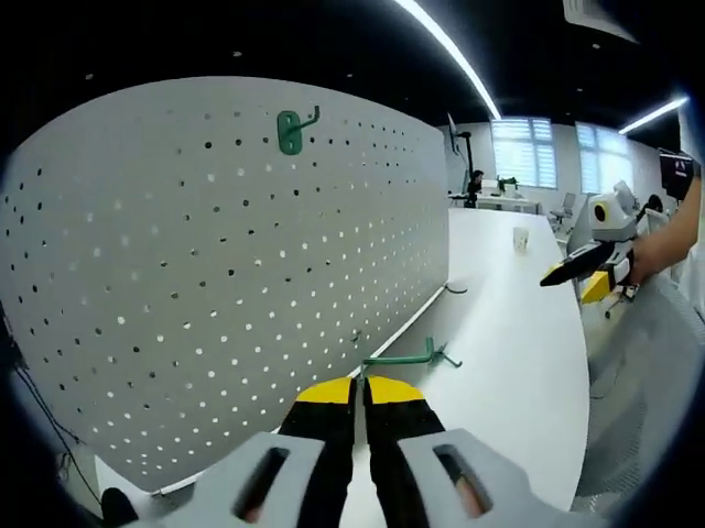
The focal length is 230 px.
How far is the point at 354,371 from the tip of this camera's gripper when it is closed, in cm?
21.6

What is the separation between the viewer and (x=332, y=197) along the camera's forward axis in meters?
0.235

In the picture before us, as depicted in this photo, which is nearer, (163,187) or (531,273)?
(163,187)

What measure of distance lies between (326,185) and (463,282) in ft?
1.528

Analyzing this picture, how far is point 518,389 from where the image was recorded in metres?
0.227

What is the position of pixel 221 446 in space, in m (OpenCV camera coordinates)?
(-0.145, 0.193, 0.165)

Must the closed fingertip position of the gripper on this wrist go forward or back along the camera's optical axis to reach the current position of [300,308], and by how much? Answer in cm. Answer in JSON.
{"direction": "forward", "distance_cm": 10.4}

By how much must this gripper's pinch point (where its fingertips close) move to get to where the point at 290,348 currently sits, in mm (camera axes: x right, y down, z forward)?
(-65, 32, 101)

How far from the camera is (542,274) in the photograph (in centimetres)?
51.7

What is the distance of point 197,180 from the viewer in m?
0.133

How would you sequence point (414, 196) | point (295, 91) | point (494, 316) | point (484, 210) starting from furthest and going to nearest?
point (484, 210) → point (494, 316) → point (414, 196) → point (295, 91)

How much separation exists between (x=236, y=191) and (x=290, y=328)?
5.45 inches

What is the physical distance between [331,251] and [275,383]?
15.5 cm

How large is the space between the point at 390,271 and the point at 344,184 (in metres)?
0.151

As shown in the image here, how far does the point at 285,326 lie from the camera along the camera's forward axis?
0.716 ft

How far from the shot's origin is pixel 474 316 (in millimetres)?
412

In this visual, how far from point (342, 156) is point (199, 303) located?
20.2 centimetres

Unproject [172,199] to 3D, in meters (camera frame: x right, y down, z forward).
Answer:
(-0.129, -0.049, 0.122)

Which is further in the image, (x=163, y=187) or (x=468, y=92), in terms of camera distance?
(x=468, y=92)

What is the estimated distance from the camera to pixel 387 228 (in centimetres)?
31.9

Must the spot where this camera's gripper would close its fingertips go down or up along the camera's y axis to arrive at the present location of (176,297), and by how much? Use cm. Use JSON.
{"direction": "up", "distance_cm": 2.9}

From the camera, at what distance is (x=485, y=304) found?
0.447 m

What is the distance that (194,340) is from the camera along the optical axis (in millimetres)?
148

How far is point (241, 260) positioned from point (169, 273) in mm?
63

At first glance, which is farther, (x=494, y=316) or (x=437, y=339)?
(x=494, y=316)

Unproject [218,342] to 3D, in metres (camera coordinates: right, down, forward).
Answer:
(-0.116, 0.063, 0.165)

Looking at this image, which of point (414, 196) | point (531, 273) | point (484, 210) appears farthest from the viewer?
point (484, 210)
